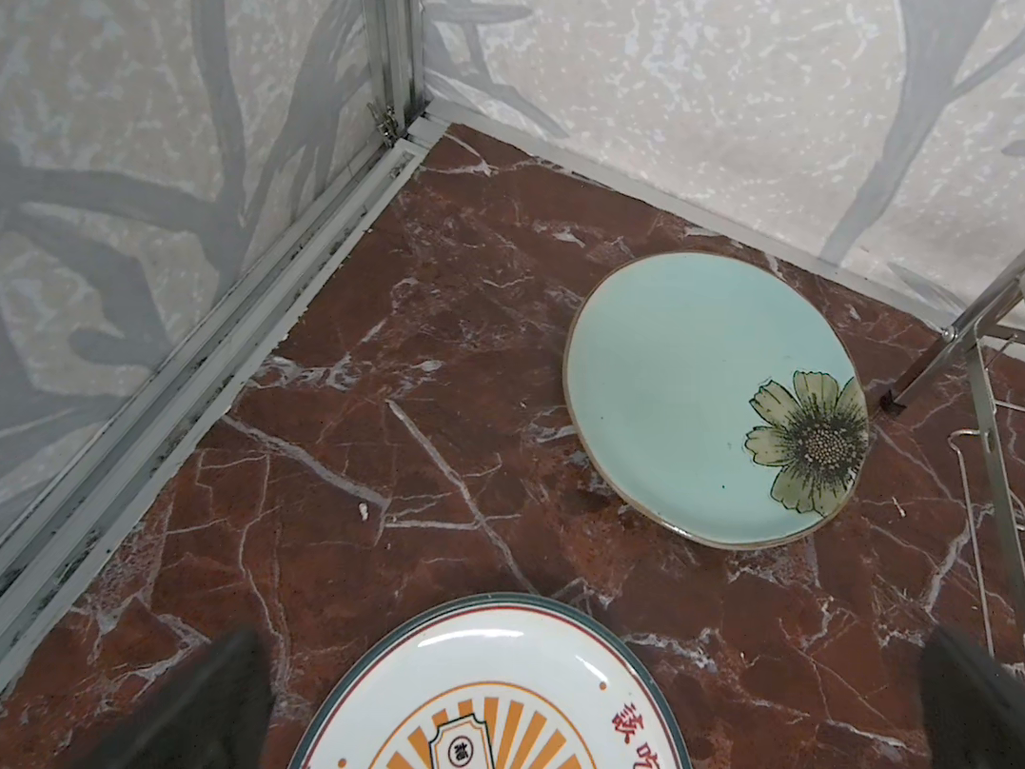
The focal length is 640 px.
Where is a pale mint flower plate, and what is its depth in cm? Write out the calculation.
Location: (715, 397)
Edge pixels: (578, 314), (854, 483)
Apparent size = √((854 − 578)² + (483 − 314)²) = 324 px
Actual size ≈ 19.6 cm
Depth = focal length × actual size / apparent size = 640 × 19.6 / 324 = 38.7 cm
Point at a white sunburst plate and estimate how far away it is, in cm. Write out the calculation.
Location: (493, 754)
Edge pixels: (305, 735), (679, 735)
Apparent size = 679 − 305 = 374 px
Actual size ≈ 16.7 cm
Depth = focal length × actual size / apparent size = 640 × 16.7 / 374 = 28.6 cm
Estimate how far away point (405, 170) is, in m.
0.492
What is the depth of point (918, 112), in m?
0.439
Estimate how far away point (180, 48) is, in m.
0.351
